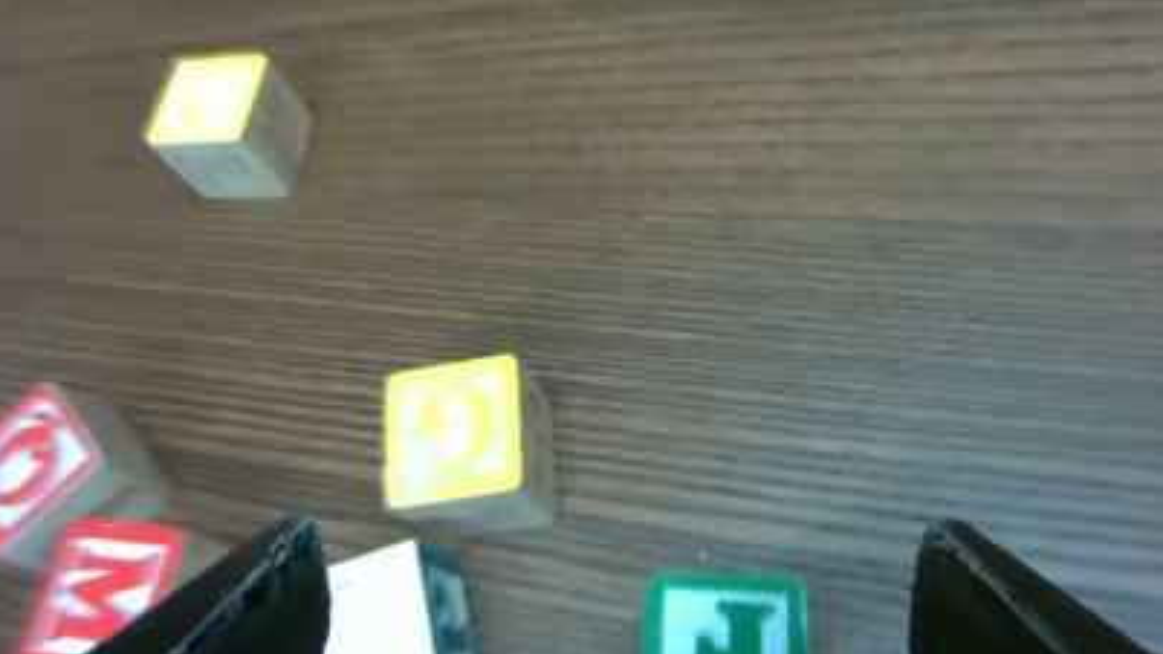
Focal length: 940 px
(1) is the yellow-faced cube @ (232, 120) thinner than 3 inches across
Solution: yes
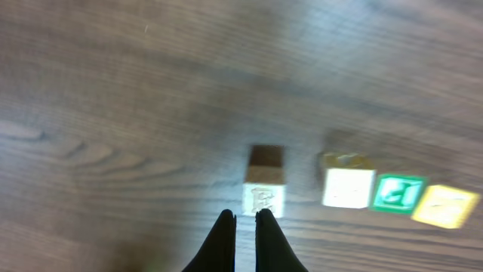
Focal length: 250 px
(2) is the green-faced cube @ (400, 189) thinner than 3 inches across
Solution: yes
